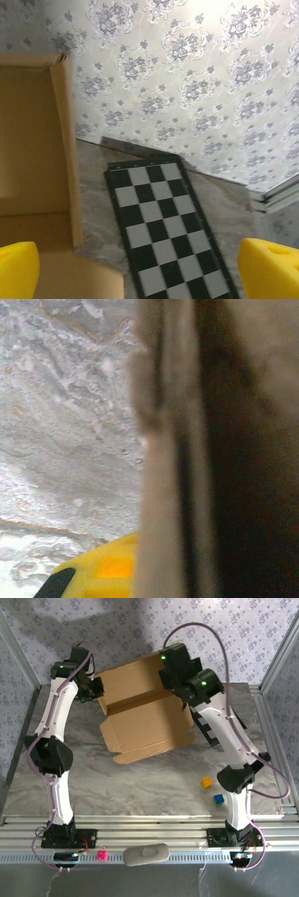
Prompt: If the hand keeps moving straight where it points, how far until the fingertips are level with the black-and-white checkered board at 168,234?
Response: About 12.2 inches

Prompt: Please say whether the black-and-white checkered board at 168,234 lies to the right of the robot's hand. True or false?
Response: True

